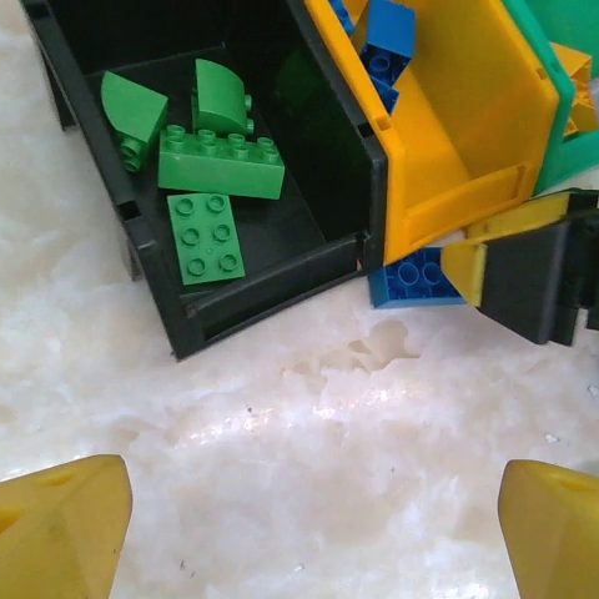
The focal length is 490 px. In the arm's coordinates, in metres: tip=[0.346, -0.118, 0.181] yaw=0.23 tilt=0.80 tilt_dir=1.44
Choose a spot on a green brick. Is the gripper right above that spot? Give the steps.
Green brick: at (201, 217)
Spot straight below the gripper: (202, 458)
Gap right in the picture ≈ -0.011 m
Gap up in the picture ≈ 0.120 m
Picture right, in the arm's axes = (cos(yaw), sin(yaw)) = (cos(0.23), sin(0.23)) = (0.974, 0.228)
Picture up, in the arm's axes = (-sin(yaw), cos(yaw)) = (-0.228, 0.974)
Move = gap right × picture right + gap up × picture up = -0.011 × (0.974, 0.228) + 0.120 × (-0.228, 0.974) = (-0.038, 0.114) m
Goal = tip + move = (0.346, -0.118) + (-0.038, 0.114) = (0.308, -0.004) m
Length of the move = √((-0.038)² + 0.114²) = 0.120 m
Lined up (within 0.02 m)? 0.120 ≥ 0.02, so no
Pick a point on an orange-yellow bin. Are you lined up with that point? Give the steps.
Orange-yellow bin: at (464, 137)
Spot straight below the gripper: (202, 458)
Gap right in the picture ≈ 0.157 m
Gap up in the picture ≈ 0.206 m
Picture right, in the arm's axes = (cos(yaw), sin(yaw)) = (cos(0.23), sin(0.23)) = (0.974, 0.228)
Picture up, in the arm's axes = (-sin(yaw), cos(yaw)) = (-0.228, 0.974)
Move = gap right × picture right + gap up × picture up = 0.157 × (0.974, 0.228) + 0.206 × (-0.228, 0.974) = (0.106, 0.236) m
Goal = tip + move = (0.346, -0.118) + (0.106, 0.236) = (0.452, 0.118) m
Length of the move = √(0.106² + 0.236²) = 0.259 m
Lined up (within 0.02 m)? 0.259 ≥ 0.02, so no
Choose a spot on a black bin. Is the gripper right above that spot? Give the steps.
Black bin: at (226, 34)
Spot straight below the gripper: (202, 458)
Gap right in the picture ≈ -0.004 m
Gap up in the picture ≈ 0.240 m
Picture right, in the arm's axes = (cos(yaw), sin(yaw)) = (cos(0.23), sin(0.23)) = (0.974, 0.228)
Picture up, in the arm's axes = (-sin(yaw), cos(yaw)) = (-0.228, 0.974)
Move = gap right × picture right + gap up × picture up = -0.004 × (0.974, 0.228) + 0.240 × (-0.228, 0.974) = (-0.059, 0.233) m
Goal = tip + move = (0.346, -0.118) + (-0.059, 0.233) = (0.287, 0.115) m
Length of the move = √((-0.059)² + 0.233²) = 0.240 m
Lined up (within 0.02 m)? 0.240 ≥ 0.02, so no
